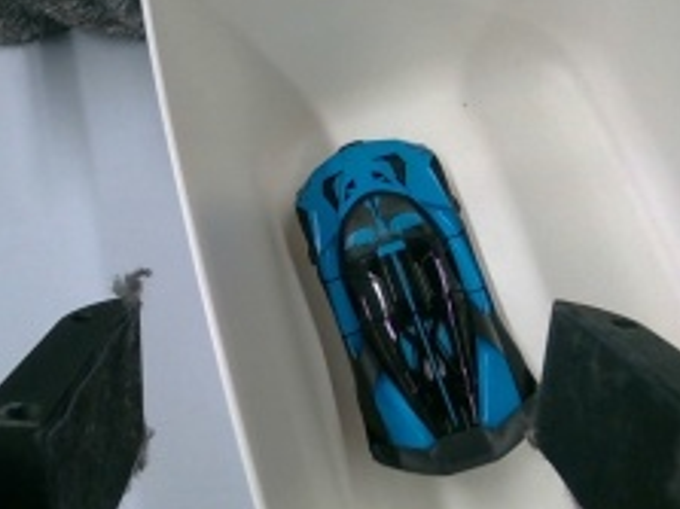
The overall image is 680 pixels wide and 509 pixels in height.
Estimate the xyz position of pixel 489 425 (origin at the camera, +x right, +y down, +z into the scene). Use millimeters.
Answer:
(54, 63, 247)

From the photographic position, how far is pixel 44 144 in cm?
35.2

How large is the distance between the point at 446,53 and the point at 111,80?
0.179 meters

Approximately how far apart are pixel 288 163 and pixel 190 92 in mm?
116

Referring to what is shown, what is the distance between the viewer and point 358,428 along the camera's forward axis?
11.32 inches

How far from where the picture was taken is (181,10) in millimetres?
217

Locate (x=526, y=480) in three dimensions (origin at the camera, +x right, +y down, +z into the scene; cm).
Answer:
(7.6, 9.3, 27.5)

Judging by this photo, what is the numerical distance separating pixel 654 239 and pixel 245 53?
19.2cm

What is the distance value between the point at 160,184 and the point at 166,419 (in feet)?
0.393

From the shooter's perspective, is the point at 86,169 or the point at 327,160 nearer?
the point at 327,160

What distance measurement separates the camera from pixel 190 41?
0.731 ft

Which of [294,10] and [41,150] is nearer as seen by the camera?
[294,10]

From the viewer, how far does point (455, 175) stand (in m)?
0.323

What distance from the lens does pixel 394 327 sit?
0.871ft

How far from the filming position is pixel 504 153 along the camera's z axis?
12.76 inches

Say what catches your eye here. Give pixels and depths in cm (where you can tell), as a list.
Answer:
- blue toy car (407,300): 26.7 cm
- bin wall (211,275)

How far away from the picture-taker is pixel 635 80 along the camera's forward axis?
1.035 ft

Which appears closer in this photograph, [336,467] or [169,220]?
[336,467]
